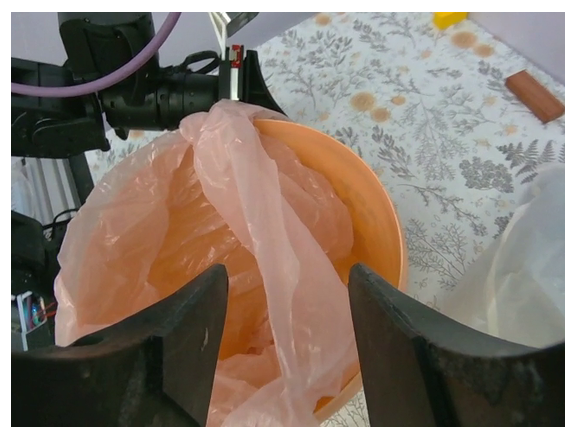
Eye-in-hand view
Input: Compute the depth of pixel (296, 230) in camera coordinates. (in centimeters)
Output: 21.5 cm.
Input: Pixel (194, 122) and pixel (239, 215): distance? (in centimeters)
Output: 9.8 cm.
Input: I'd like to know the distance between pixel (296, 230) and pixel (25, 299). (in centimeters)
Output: 56.3 cm.
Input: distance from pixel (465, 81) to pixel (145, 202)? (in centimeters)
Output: 52.1 cm.
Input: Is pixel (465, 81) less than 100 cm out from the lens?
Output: Yes.
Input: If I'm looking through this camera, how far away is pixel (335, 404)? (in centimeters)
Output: 19.9 cm.
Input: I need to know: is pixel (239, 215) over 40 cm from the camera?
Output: No.
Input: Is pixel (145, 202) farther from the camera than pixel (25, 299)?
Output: No.
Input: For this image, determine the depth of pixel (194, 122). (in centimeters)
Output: 29.5 cm.
